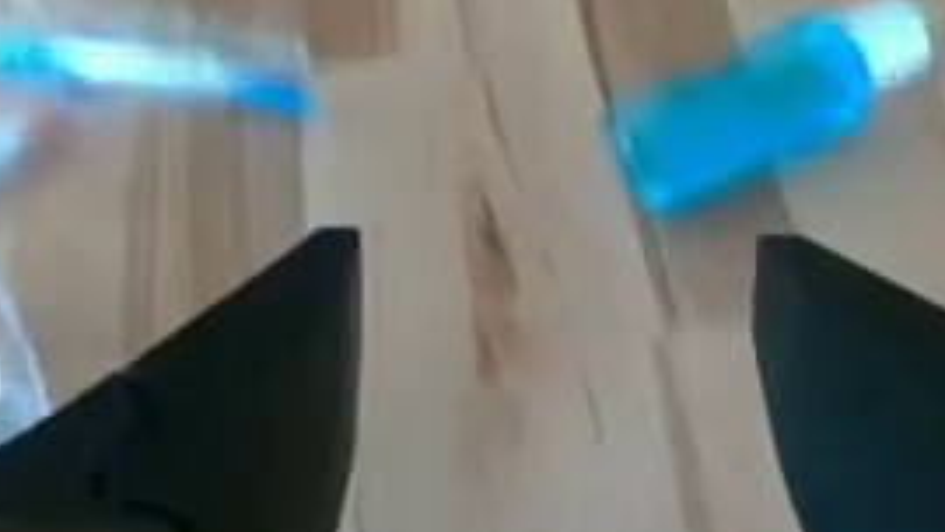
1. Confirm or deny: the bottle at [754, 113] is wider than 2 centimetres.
Yes
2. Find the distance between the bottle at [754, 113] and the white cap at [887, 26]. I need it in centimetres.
4.5 centimetres
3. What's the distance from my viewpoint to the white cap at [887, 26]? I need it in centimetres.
31.0 centimetres
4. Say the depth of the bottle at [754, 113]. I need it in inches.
12.0 inches
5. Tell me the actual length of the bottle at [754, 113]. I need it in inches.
3.6 inches
